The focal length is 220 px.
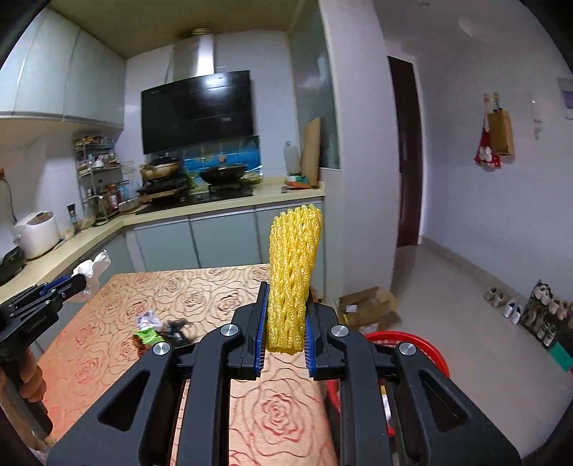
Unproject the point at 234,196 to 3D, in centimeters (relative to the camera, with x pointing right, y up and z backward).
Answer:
(-28.3, 21.6, -120.8)

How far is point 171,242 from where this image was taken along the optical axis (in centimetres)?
113.5

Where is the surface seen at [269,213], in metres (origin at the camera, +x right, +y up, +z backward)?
(-0.081, 0.119, -1.190)

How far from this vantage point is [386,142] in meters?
0.893

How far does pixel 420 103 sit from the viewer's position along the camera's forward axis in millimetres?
1676

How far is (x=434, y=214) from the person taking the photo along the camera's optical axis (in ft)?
6.314

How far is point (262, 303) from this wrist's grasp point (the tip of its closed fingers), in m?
0.033

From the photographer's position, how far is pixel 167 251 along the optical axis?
1.146 metres

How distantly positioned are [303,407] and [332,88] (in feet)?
3.620

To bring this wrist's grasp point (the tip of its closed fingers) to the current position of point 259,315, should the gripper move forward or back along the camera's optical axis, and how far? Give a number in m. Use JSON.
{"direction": "back", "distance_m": 0.041}

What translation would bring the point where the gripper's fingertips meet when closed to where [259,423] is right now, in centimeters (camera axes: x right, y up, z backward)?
(-3.4, -21.4, -8.3)

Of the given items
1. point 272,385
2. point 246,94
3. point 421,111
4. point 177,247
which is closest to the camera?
point 272,385

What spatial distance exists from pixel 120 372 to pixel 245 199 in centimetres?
99.4

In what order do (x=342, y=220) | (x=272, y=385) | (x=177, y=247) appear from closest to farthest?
(x=272, y=385)
(x=342, y=220)
(x=177, y=247)

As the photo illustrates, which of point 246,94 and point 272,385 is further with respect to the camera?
point 246,94

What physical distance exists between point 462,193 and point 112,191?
113.37 inches

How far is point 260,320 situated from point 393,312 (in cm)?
147.0

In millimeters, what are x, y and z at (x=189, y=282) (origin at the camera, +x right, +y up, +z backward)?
(-271, -134, -580)

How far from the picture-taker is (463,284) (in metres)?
1.347

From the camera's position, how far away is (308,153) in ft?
4.104

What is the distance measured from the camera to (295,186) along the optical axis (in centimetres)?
127.3

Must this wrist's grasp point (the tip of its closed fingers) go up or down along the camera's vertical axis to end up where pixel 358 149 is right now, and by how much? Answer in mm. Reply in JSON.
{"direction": "up", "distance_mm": 415}

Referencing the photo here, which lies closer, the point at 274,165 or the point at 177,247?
the point at 177,247

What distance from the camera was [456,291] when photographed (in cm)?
129.6

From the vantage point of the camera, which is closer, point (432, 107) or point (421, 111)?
point (432, 107)

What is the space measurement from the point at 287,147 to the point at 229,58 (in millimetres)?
902

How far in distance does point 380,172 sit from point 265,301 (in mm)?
1007
